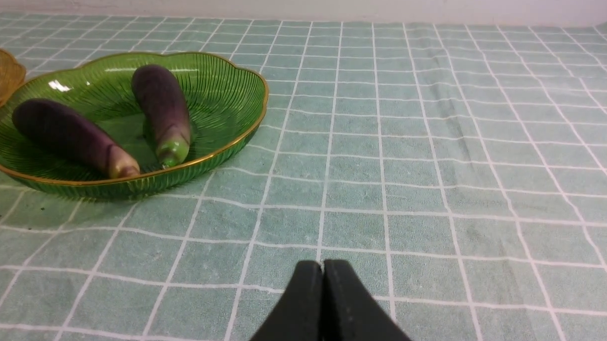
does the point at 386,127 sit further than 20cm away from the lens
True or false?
True.
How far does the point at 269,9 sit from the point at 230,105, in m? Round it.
Around 0.34m.
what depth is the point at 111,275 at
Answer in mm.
Around 303mm.
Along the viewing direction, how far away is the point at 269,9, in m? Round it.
Around 0.77m.
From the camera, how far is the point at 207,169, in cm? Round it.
Around 38cm.
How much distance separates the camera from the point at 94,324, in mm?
Around 273mm.
